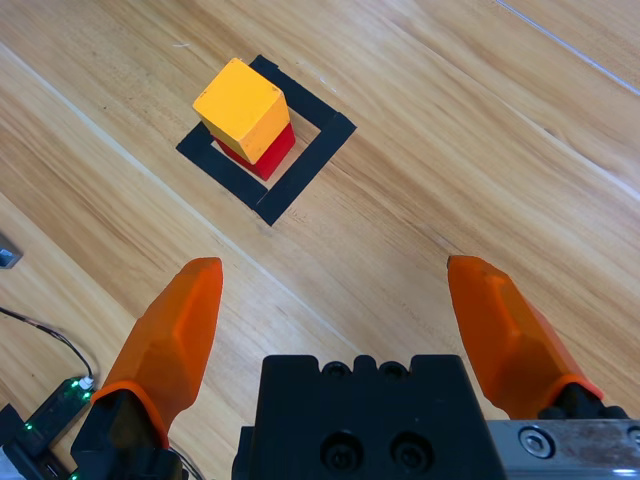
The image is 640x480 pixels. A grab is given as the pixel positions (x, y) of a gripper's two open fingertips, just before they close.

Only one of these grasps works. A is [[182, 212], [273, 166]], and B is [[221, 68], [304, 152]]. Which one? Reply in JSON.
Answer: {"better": "B", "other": "slips"}

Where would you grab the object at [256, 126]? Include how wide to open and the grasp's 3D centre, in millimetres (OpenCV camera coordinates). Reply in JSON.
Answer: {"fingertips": [[215, 180], [289, 73]], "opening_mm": 87, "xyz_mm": [-44, -80, 257]}

